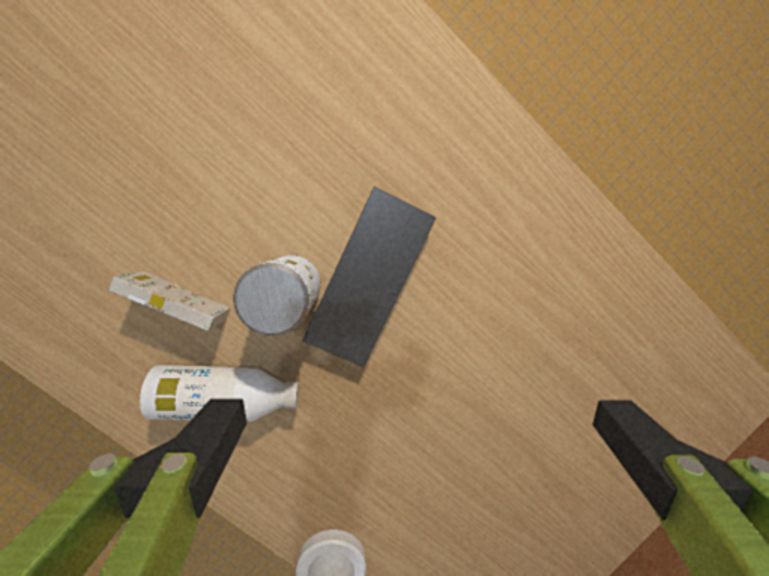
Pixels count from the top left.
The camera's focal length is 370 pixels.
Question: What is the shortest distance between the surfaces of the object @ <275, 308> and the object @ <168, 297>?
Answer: 4.6 centimeters

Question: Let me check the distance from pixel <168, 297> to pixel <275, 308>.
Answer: 14.2 centimeters

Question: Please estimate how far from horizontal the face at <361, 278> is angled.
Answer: 0 deg

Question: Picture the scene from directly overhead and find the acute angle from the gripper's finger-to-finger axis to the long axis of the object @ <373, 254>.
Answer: 65 deg

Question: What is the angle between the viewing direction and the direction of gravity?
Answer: 9 deg

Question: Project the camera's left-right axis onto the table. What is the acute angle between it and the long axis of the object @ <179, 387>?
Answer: 4 deg

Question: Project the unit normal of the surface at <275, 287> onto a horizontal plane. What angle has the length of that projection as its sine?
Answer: 0 deg

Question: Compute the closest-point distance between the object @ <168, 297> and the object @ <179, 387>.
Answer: 5.0 centimeters

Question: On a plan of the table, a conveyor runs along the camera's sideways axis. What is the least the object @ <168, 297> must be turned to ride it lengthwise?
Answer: 25 deg

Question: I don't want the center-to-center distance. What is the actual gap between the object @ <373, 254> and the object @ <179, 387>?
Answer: 4.8 centimeters

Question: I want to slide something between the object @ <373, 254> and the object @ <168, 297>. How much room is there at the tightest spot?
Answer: 9.2 centimeters

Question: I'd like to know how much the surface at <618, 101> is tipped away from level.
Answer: 0 deg

